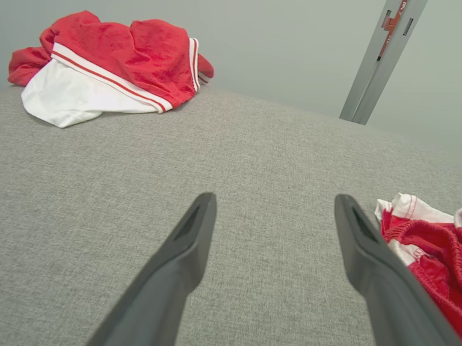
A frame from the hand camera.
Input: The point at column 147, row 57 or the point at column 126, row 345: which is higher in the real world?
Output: Of the point at column 147, row 57 and the point at column 126, row 345, the point at column 126, row 345 is higher.
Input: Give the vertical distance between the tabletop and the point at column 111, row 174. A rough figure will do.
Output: The point at column 111, row 174 is 0.00 metres above the tabletop.
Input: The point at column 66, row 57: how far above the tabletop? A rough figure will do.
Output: Relative to the tabletop, the height of the point at column 66, row 57 is 0.02 metres.
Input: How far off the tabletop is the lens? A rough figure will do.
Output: The camera is 0.18 metres above the tabletop.
